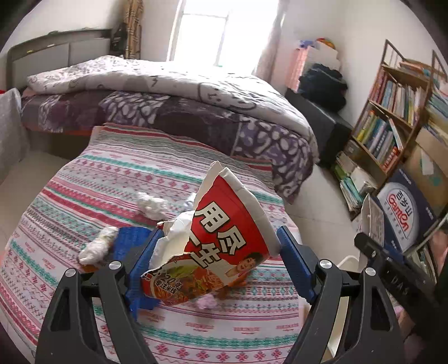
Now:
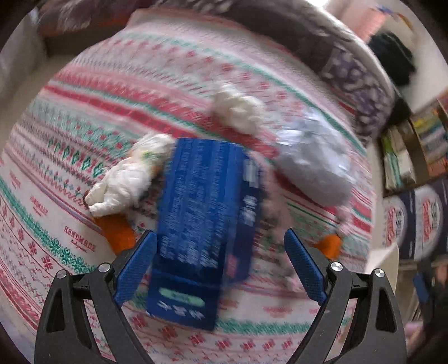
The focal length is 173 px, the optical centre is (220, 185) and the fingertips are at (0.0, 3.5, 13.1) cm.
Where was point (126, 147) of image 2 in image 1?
[96, 234]
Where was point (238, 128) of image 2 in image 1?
[151, 218]
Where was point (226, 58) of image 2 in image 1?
[149, 170]
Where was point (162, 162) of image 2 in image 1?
[112, 240]
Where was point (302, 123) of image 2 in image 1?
[184, 206]
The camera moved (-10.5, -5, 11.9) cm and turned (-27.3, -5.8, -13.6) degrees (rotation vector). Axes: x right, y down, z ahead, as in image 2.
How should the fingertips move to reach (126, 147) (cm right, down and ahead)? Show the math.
Same point in image 1: (96, 234)
Lens distortion: too large to triangulate
Depth by eye ~ 14.9 cm
Right of the camera ~ -9.3 cm
Down from the camera ~ -3.7 cm
From the fingertips = (right, down, depth) - fingertips = (-9.3, -3.7, 14.9) - (0.0, 3.5, 13.1) = (-9.3, -7.2, 1.8) cm
Between the fingers? no
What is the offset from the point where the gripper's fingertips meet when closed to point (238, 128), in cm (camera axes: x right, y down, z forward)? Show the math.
Same point in image 1: (151, 218)
Lens distortion: too large to triangulate
Depth by eye ~ 16.8 cm
Right of the camera ~ 1.9 cm
Down from the camera ~ -5.7 cm
From the fingertips = (right, down, depth) - fingertips = (1.9, -5.7, 16.8) - (0.0, 3.5, 13.1) = (1.9, -9.2, 3.7) cm
Between the fingers? no
